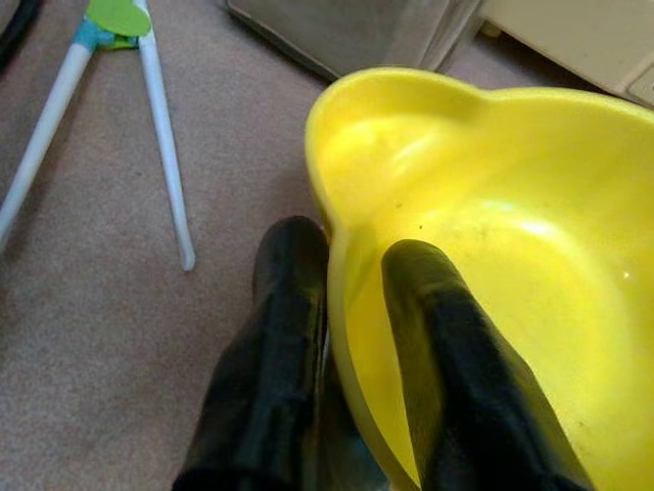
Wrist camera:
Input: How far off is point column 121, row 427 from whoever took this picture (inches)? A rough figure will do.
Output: 4
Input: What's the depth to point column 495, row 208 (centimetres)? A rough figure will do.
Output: 14
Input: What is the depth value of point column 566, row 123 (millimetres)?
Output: 122
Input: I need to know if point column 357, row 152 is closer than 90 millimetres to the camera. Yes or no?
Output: No
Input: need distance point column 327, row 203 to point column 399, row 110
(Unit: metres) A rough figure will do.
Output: 0.04
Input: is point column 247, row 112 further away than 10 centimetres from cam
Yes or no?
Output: Yes
